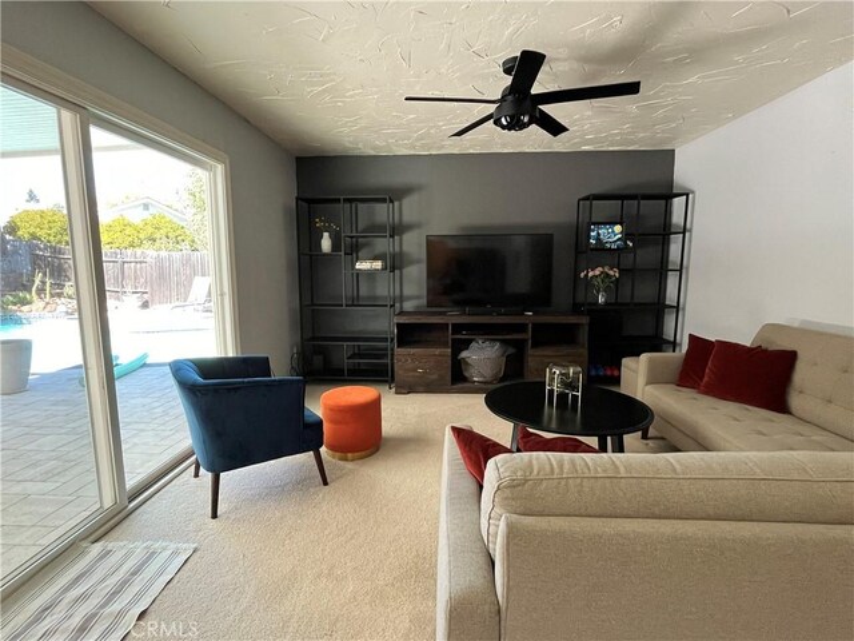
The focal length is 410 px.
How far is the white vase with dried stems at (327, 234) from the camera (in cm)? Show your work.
Opposite edges: (321, 215), (329, 253)
True span ≈ 41.6 cm
Span in the image = sqrt((329 - 321)^2 + (253 - 215)^2) = 39 px
Distance = focal length * true span / span in the image = 410 * 41.6 / 39 = 437.3 cm
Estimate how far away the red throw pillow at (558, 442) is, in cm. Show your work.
Opposite edges: (518, 447), (597, 449)
True span ≈ 28.2 cm
Span in the image = sqrt((597 - 518)^2 + (449 - 447)^2) = 79 px
Distance = focal length * true span / span in the image = 410 * 28.2 / 79 = 146.4 cm
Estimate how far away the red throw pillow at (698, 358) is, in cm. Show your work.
Opposite edges: (701, 336), (689, 388)
True span ≈ 36.8 cm
Span in the image = sqrt((701 - 689)^2 + (388 - 336)^2) = 53 px
Distance = focal length * true span / span in the image = 410 * 36.8 / 53 = 284.7 cm
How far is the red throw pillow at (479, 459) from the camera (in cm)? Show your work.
Opposite edges: (450, 426), (481, 486)
True span ≈ 20.8 cm
Span in the image = sqrt((481 - 450)^2 + (486 - 426)^2) = 68 px
Distance = focal length * true span / span in the image = 410 * 20.8 / 68 = 125.4 cm
